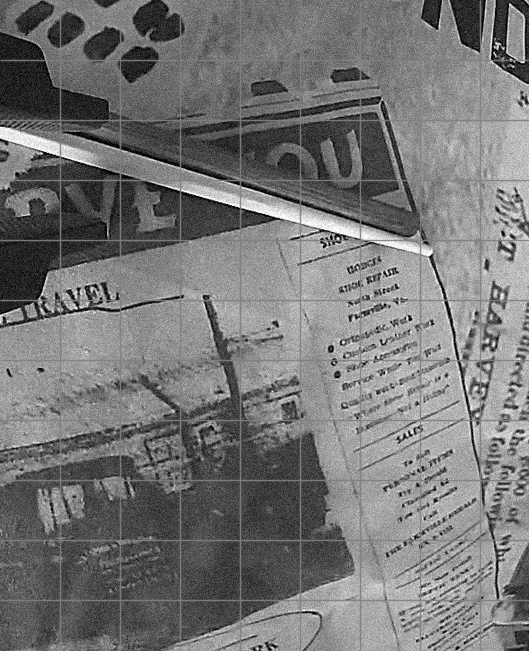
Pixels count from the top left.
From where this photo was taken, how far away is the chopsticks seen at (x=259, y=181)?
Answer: 134 mm.
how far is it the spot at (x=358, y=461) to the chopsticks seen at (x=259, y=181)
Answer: 86 mm.
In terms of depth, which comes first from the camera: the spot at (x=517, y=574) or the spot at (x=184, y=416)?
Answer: The spot at (x=184, y=416).
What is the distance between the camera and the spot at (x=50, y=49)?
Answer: 116 mm.
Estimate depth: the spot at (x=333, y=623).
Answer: 164 mm.
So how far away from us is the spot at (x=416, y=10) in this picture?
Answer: 156 mm.
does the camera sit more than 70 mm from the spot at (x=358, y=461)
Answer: Yes.
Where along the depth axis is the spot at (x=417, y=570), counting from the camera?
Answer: 174 mm.
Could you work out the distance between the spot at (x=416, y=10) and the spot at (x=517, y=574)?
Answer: 220 mm.
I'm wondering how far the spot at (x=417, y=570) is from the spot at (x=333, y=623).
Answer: 33 mm.
